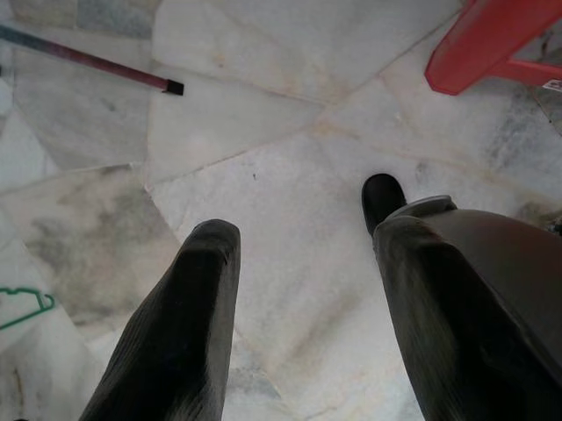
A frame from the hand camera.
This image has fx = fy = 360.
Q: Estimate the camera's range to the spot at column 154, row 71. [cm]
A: approximately 65.4 centimeters
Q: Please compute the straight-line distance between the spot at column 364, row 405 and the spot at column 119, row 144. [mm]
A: approximately 665 millimeters
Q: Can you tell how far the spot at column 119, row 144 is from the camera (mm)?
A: approximately 678 millimeters
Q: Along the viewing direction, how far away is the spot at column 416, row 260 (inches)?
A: approximately 2.9 inches
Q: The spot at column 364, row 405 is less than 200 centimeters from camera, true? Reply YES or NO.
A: YES
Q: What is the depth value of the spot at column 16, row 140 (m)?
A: approximately 0.722 meters
